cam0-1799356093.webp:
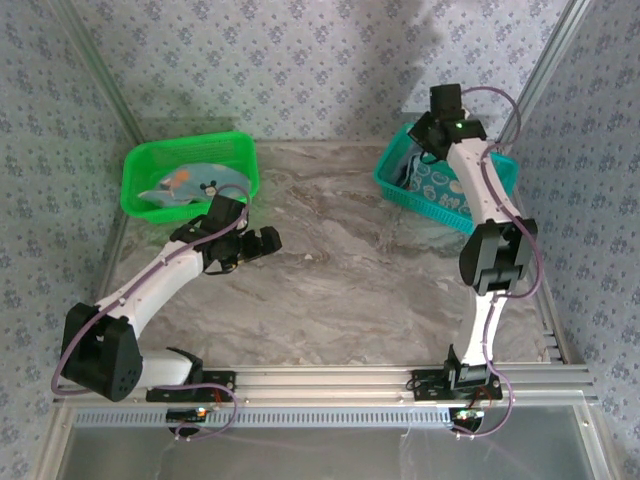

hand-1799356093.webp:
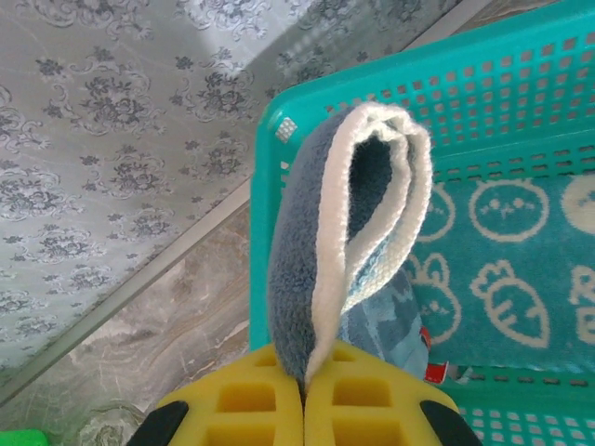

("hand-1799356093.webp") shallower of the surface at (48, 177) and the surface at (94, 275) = The surface at (48, 177)
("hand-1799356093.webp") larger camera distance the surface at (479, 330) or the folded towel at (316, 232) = The surface at (479, 330)
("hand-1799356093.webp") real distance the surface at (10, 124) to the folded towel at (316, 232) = 276 mm
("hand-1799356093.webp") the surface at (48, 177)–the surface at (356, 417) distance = 328 mm
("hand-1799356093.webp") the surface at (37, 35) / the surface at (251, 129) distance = 185 mm
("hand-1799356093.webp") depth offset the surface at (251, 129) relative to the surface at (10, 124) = 115 mm
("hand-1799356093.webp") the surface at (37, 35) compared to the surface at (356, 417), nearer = The surface at (356, 417)
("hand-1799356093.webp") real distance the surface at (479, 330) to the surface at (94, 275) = 420 mm
